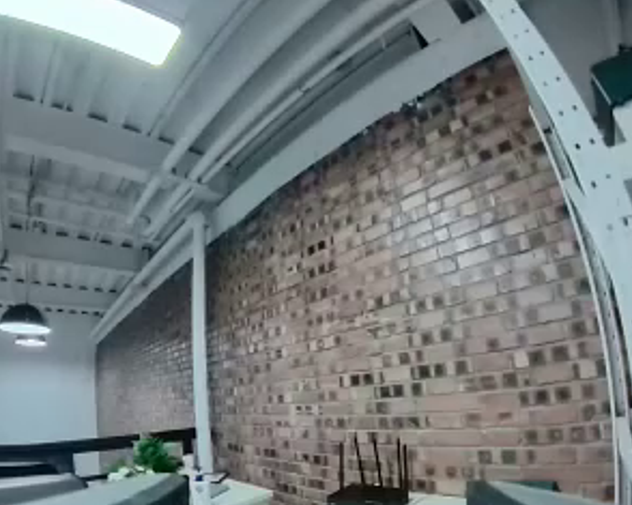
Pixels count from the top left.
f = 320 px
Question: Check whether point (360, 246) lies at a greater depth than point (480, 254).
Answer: Yes.

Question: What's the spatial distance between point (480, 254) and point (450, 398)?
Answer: About 50.5 cm.

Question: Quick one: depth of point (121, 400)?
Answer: About 380.1 cm.

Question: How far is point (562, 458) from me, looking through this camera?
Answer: About 67.5 cm.

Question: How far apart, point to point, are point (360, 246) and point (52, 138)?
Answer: About 191.8 cm.

